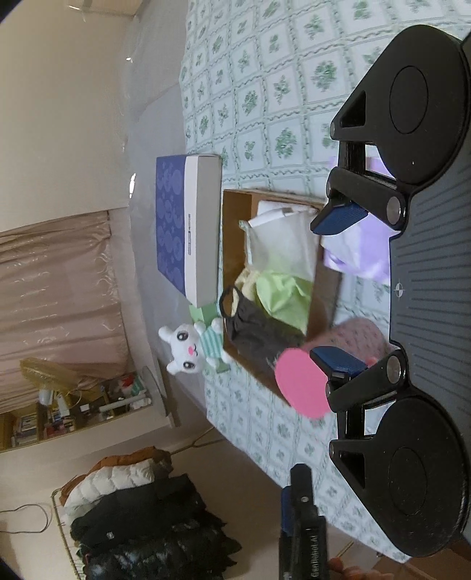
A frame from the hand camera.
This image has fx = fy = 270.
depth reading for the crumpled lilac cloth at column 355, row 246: 27.2 cm
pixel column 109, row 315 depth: 198.8 cm
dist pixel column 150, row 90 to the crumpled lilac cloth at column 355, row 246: 95.6 cm
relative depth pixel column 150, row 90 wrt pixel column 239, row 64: 34.5 cm
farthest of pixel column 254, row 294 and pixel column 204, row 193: pixel column 204, row 193
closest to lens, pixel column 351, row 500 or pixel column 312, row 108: pixel column 312, row 108
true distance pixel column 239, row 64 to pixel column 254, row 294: 45.7 cm
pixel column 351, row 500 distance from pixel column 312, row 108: 75.0 cm
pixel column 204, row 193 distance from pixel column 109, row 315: 183.0 cm
